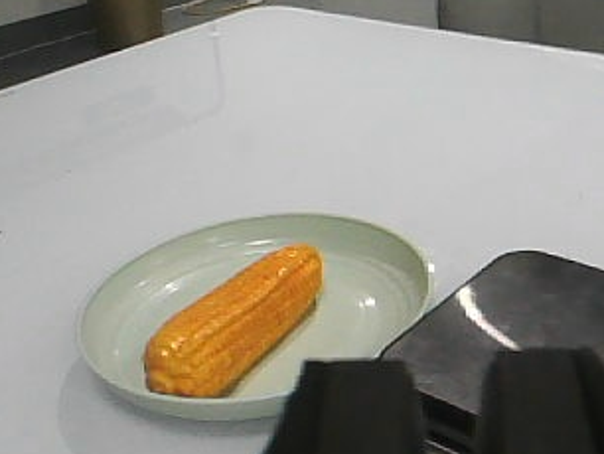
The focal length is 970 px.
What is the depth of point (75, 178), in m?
0.787
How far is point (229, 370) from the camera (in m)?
0.496
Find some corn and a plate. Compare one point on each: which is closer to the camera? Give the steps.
Corn: pixel (204, 350), depth ≈ 48.4 cm
Plate: pixel (376, 291), depth ≈ 58.6 cm
Compare the depths: 48.4 < 58.6
Answer: corn
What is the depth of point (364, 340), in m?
0.540
